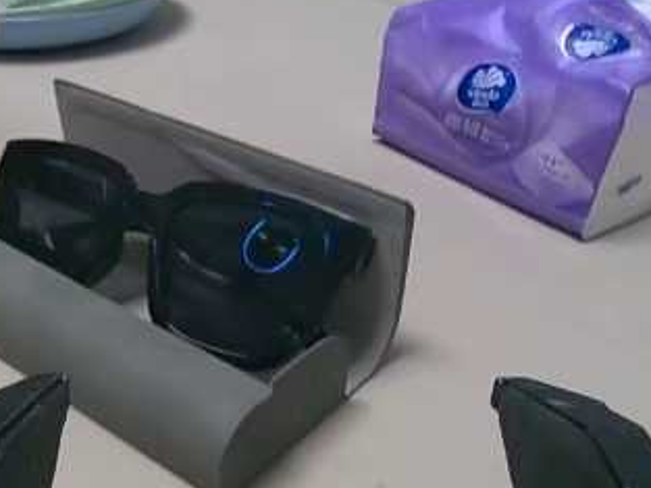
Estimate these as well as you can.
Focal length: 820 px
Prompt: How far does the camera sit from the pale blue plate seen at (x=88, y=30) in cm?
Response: 49.1

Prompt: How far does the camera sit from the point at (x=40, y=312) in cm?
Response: 22.9

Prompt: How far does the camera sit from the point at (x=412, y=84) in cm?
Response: 38.2

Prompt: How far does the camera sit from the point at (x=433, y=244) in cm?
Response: 33.1

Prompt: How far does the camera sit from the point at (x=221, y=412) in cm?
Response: 19.8

